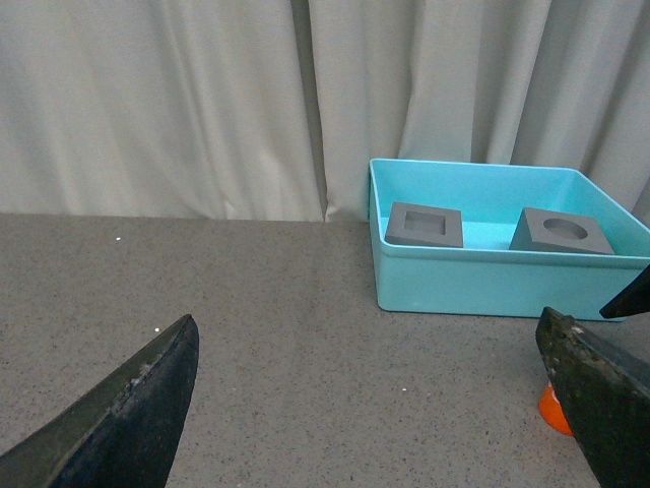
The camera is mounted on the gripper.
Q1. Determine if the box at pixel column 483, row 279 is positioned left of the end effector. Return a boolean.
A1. False

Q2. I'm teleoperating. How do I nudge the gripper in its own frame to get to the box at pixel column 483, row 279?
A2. Right: 16.7 centimeters, down: 18.4 centimeters, forward: 29.2 centimeters

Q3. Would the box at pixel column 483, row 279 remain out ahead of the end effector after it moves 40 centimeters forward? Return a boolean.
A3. False

